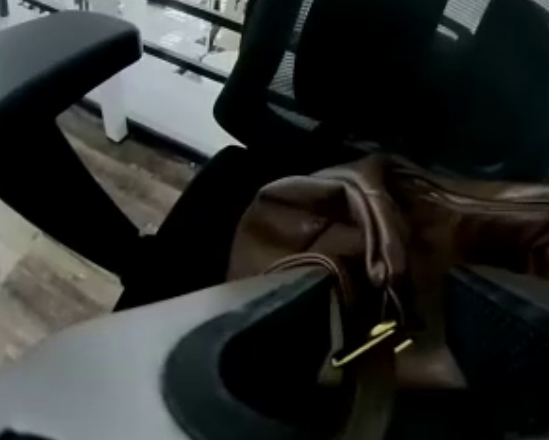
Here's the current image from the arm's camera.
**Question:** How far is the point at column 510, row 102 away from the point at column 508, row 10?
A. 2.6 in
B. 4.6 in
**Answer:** B

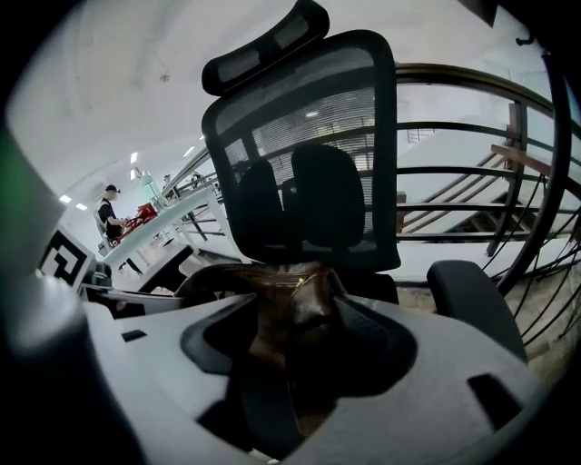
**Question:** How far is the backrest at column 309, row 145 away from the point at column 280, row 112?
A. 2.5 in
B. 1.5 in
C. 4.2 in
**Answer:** C

